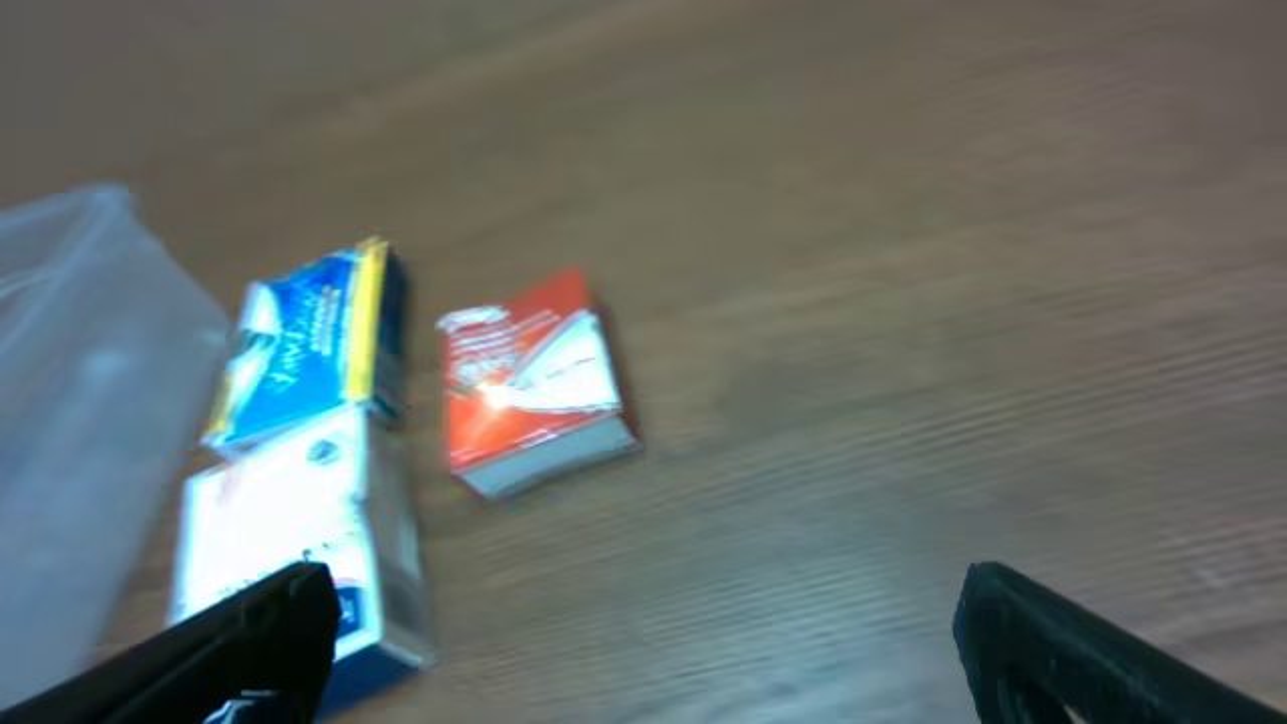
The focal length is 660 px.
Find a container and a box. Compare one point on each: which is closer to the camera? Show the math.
Container: pixel (113, 328), depth ~ 31.9 cm
Box: pixel (533, 399), depth ~ 26.2 cm
Depths: 26.2 < 31.9
Closer to the camera: box
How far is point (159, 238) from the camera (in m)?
0.526
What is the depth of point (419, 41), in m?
0.570
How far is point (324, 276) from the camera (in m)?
0.356
